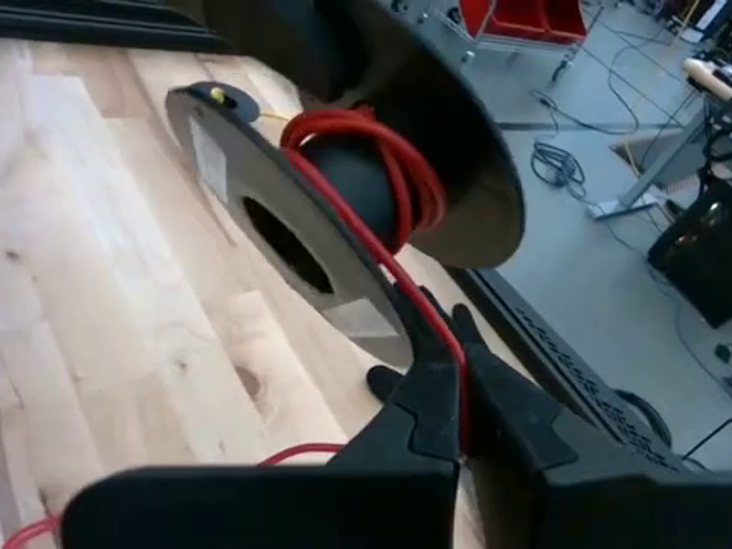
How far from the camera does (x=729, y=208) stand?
191.4 cm

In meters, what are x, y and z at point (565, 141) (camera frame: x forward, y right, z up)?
(2.811, 1.178, 0.788)

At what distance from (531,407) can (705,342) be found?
2322 millimetres

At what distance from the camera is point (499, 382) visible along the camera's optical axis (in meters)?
0.082

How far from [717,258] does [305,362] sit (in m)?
2.261

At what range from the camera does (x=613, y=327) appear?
5.825 feet

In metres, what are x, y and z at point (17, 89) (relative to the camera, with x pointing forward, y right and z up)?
(0.448, -0.294, 0.157)

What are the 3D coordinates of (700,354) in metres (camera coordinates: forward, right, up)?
(1.848, 1.345, -0.322)

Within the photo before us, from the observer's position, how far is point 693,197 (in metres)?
2.750

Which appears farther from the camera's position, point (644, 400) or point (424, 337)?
point (644, 400)

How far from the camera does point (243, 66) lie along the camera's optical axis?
23.82 inches

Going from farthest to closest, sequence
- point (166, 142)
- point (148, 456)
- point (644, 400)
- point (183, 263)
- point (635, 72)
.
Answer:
point (635, 72)
point (644, 400)
point (166, 142)
point (183, 263)
point (148, 456)

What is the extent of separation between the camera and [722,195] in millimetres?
1947

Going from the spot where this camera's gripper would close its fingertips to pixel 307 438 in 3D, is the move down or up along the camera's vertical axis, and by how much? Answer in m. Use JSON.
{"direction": "down", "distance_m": 0.086}

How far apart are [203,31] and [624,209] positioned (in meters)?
2.385

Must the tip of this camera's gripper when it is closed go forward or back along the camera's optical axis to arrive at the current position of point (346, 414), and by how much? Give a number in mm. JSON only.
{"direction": "forward", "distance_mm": 235}

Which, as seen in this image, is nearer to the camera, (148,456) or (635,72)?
(148,456)

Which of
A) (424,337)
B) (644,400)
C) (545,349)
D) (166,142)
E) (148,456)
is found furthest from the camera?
(644,400)

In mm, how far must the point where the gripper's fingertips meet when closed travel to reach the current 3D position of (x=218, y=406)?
247

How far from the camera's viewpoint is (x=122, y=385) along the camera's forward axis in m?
0.309

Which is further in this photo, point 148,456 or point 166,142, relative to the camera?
point 166,142

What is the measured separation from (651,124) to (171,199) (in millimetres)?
3997

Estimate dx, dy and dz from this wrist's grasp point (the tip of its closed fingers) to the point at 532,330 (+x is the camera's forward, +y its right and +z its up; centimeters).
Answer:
(32.9, 13.1, -3.2)

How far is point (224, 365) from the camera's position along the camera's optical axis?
338mm

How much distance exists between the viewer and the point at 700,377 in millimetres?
1749

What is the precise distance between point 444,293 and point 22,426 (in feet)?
1.036

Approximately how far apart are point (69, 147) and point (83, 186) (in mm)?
49
